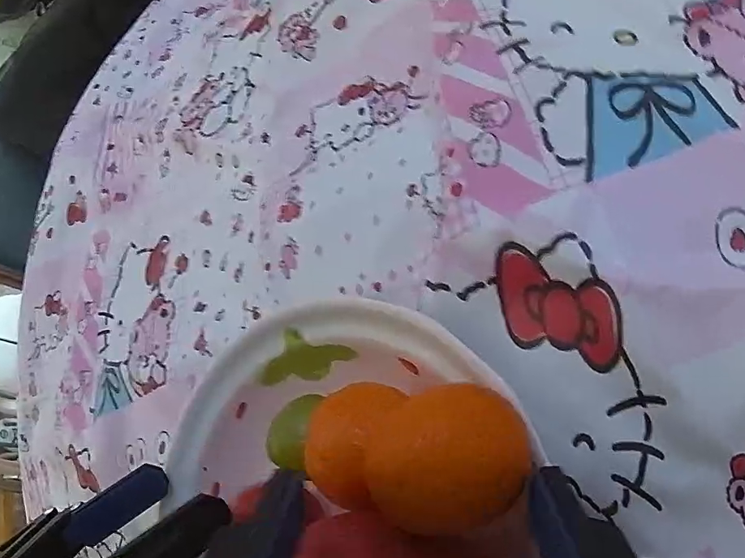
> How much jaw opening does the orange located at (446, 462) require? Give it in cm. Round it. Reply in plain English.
Width-wise, the orange located at (446, 462) comes in at 4 cm.
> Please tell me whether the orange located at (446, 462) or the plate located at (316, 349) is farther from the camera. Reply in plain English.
Given the orange located at (446, 462) and the plate located at (316, 349), the farther one from the lens is the plate.
